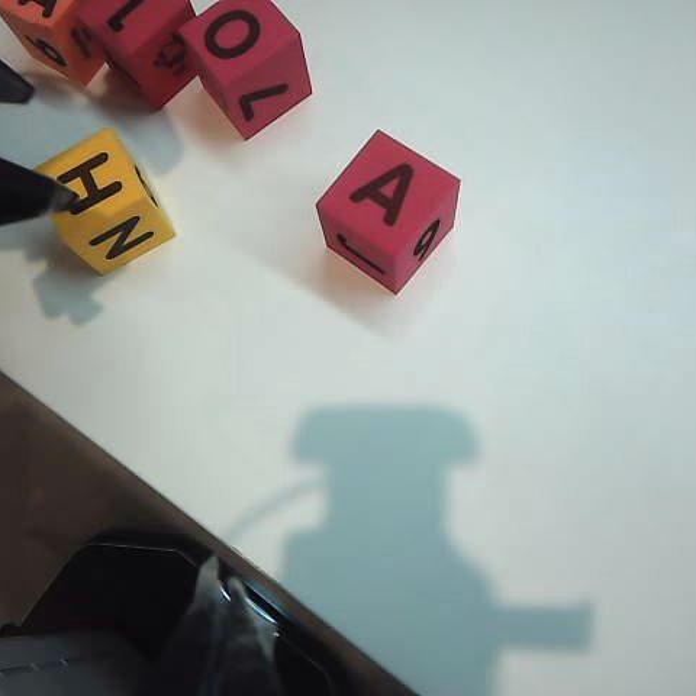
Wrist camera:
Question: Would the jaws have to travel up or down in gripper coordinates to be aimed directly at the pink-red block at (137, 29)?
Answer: up

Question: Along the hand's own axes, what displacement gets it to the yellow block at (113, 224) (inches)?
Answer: left 3.5; down 1.8; forward 10.6

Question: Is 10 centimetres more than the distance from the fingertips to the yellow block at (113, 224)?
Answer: no

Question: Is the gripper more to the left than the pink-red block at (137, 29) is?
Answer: no

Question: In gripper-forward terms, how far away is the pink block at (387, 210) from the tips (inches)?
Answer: 9.6

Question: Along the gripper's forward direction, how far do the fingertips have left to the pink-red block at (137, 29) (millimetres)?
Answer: 347

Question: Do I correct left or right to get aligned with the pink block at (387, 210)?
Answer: right

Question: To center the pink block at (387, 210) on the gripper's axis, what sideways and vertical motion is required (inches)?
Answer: right 2.1; down 1.1

